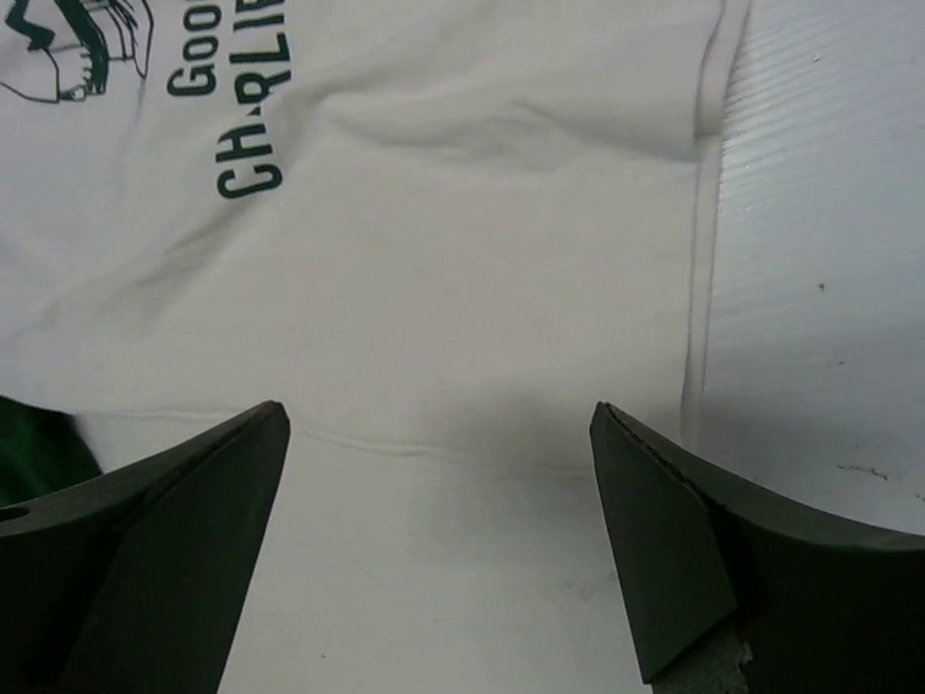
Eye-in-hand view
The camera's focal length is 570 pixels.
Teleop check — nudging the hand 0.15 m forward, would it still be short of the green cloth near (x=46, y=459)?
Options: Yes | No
No

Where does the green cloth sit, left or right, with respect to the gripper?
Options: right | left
left

